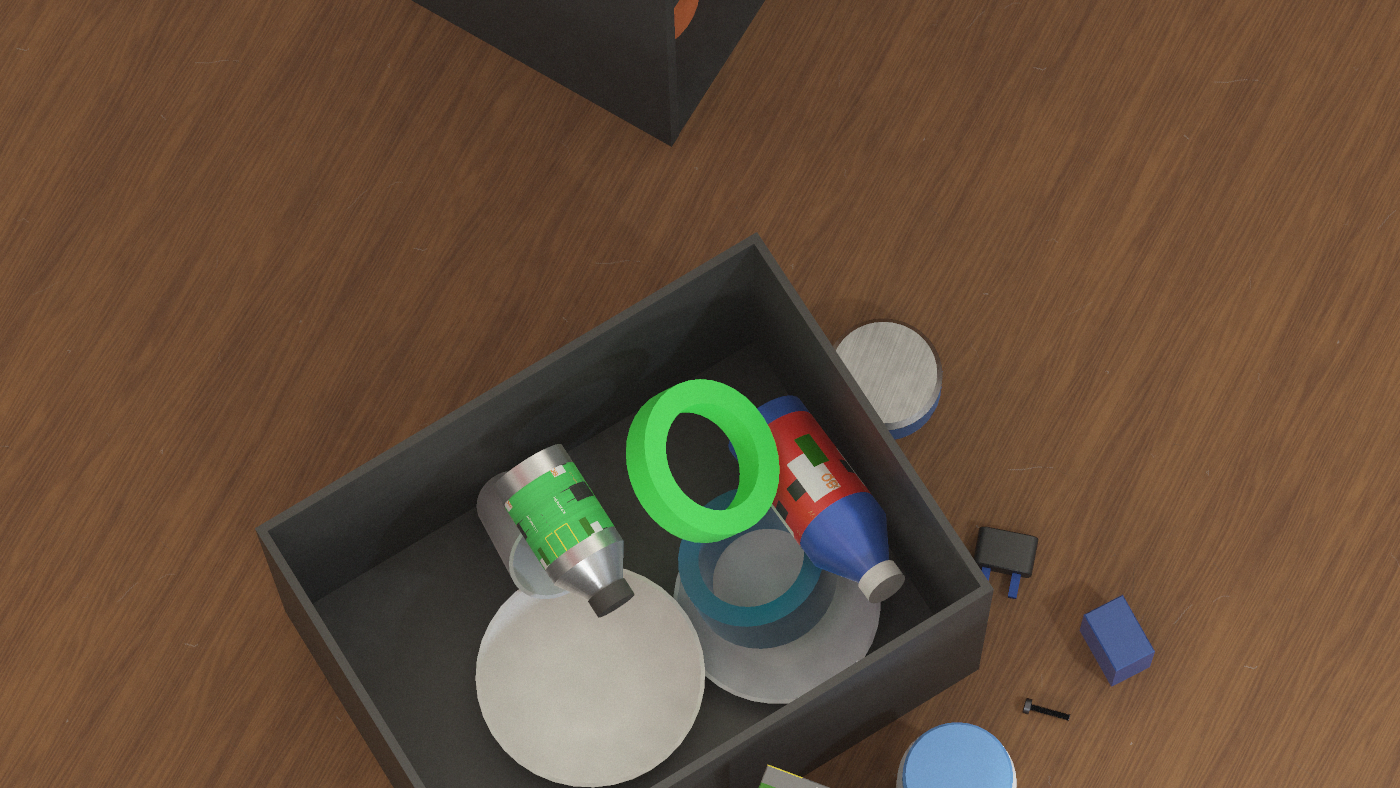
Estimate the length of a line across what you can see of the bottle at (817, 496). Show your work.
Real size ≈ 13.9 cm
Edges: (773, 436), (891, 595)
Size in pixels = sqrt((891 - 773)^2 + (595 - 436)^2) = 198 px
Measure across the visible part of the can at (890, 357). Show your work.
Real size ≈ 8.5 cm
Edges: (866, 321), (930, 417)
Size in pixels = sqrt((930 - 866)^2 + (417 - 321)^2) = 115 px
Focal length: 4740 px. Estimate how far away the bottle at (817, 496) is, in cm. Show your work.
Depth = focal length * real size / size in pixels = 4740 * 13.9 / 198 = 332.8 cm
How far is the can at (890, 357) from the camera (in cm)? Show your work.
Depth = focal length * real size / size in pixels = 4740 * 8.5 / 115 = 350.3 cm
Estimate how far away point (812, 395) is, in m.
3.370
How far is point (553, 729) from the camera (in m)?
3.376
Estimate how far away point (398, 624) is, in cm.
340.6
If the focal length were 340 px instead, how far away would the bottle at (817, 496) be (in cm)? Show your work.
Depth = focal length * real size / size in pixels = 340 * 13.9 / 198 = 23.9 cm
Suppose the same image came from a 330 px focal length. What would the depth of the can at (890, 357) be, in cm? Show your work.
Depth = focal length * real size / size in pixels = 330 * 8.5 / 115 = 24.4 cm
